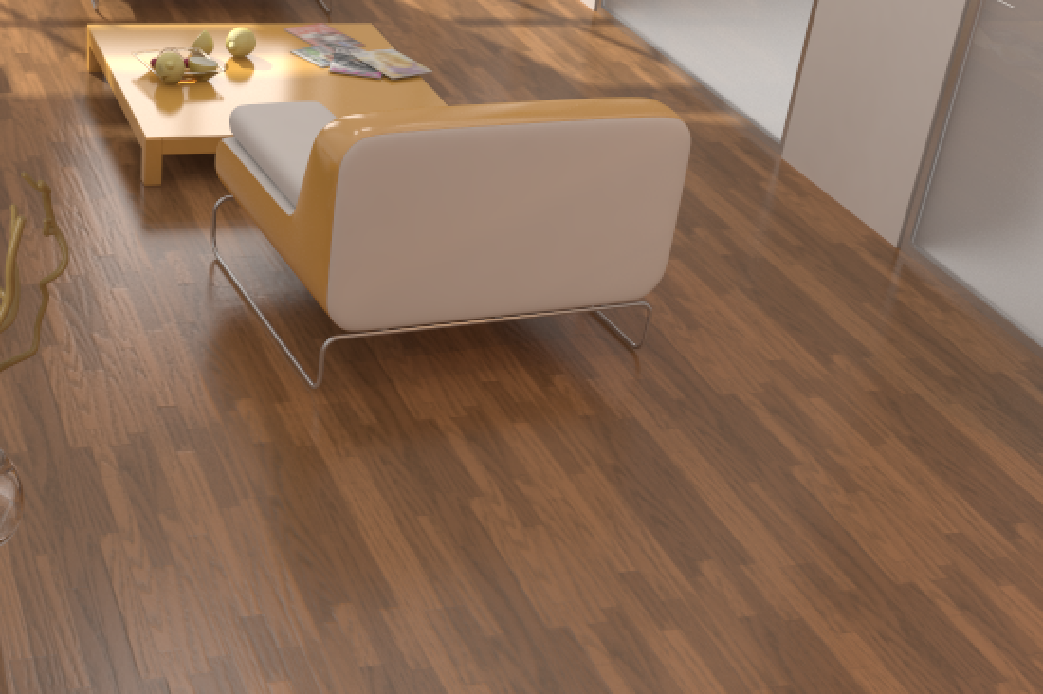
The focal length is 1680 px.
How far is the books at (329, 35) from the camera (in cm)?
573.4
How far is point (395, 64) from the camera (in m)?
5.548
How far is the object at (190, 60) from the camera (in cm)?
526.1
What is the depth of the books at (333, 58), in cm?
559.4
